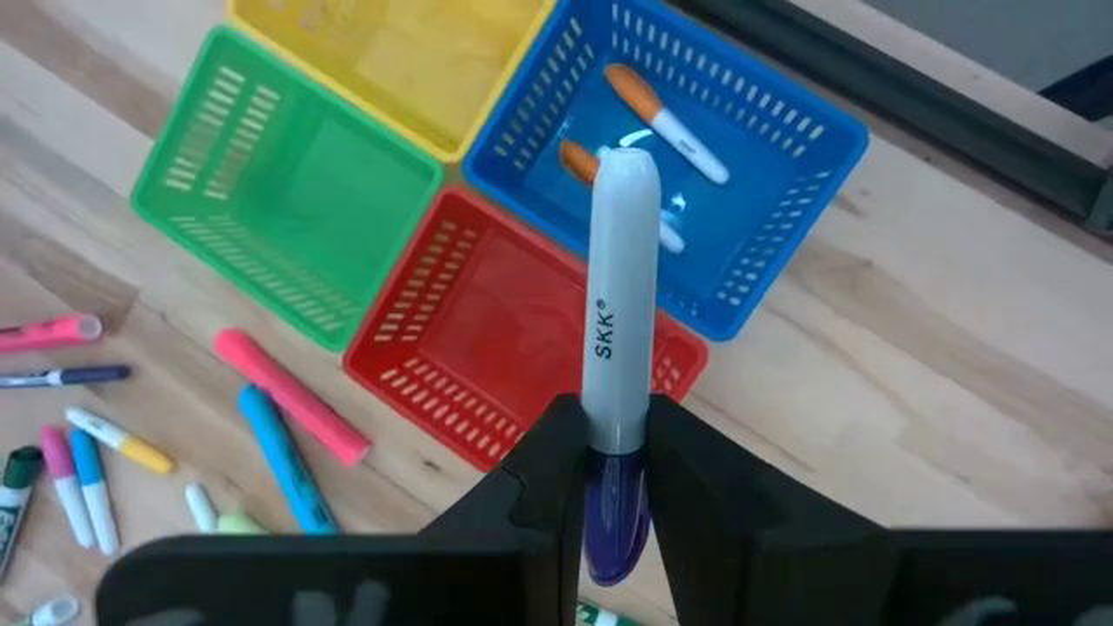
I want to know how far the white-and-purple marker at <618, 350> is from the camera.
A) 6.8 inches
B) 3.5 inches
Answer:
B
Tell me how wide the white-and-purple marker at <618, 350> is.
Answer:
0.5 inches
